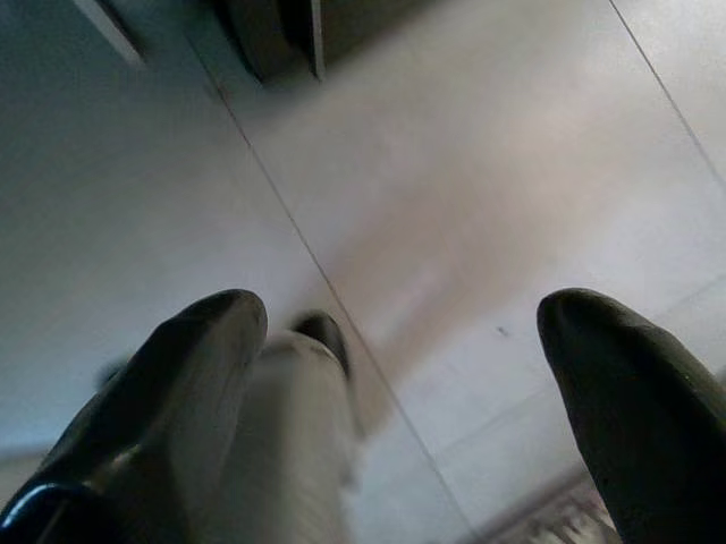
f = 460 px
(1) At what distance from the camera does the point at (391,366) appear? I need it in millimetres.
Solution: 612 mm.
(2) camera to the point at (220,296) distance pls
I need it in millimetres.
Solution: 92 mm.
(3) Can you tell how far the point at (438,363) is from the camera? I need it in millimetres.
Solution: 610 mm.
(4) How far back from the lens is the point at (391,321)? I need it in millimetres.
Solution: 610 mm.
